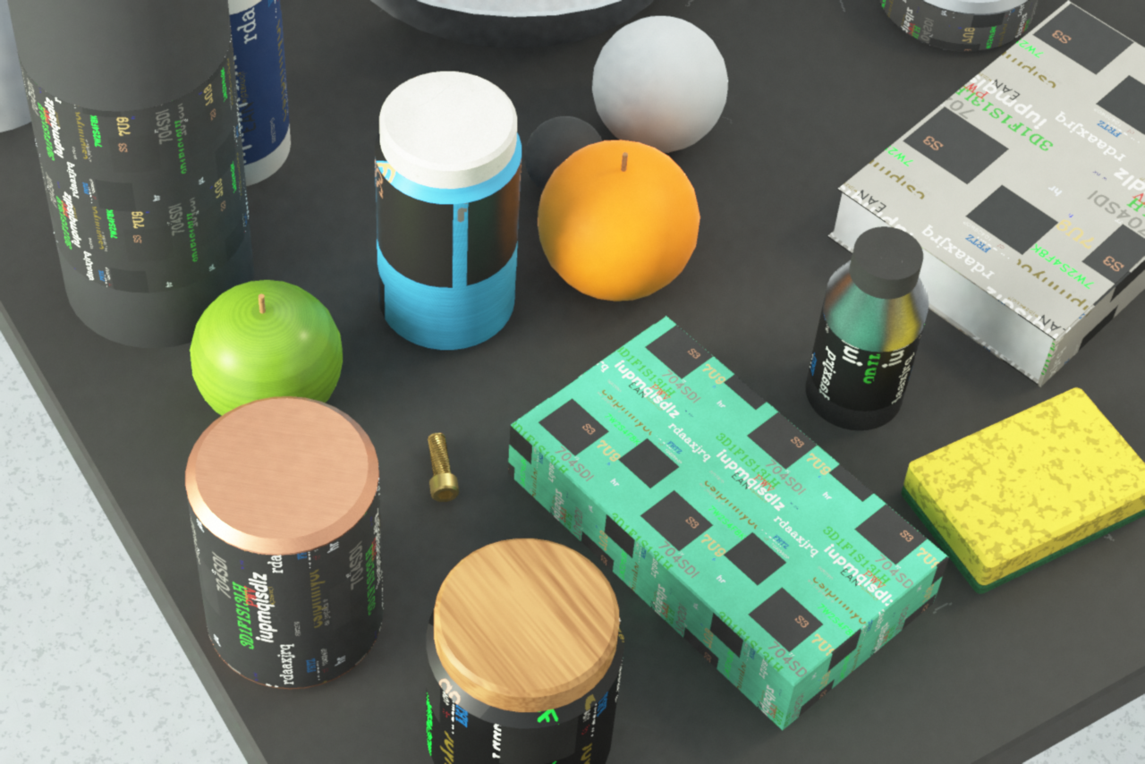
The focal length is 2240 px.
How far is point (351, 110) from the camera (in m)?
1.126
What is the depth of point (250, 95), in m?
1.045
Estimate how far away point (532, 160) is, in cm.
107.5
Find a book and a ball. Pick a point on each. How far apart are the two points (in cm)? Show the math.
Book: at (1024, 193), depth ≈ 106.7 cm
Ball: at (660, 83), depth ≈ 106.8 cm
Gap across the image ≈ 18.1 cm
Depth gap = 106.8 − 106.7 = 0.1 cm
Distance = √(gap across the image² + depth gap²) = √(18.1² + 0.1²) = 18.1 cm
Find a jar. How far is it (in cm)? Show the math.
Pixel: (447, 209)
Edge pixels: (377, 210), (518, 210)
Span in the image = 518 − 377 = 141 px
True span ≈ 6.2 cm
Depth = focal length × true span / span in the image = 2240 × 6.2 / 141 = 98.5 cm
